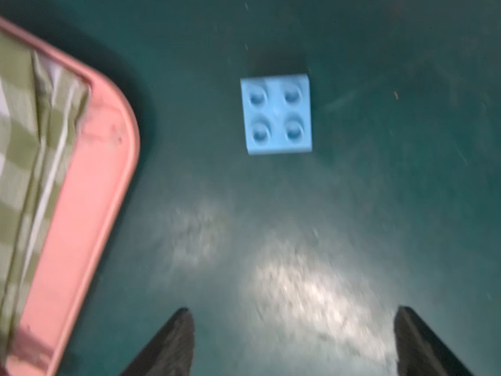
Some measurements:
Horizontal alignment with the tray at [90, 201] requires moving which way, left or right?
Left
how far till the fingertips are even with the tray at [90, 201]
About 78 mm
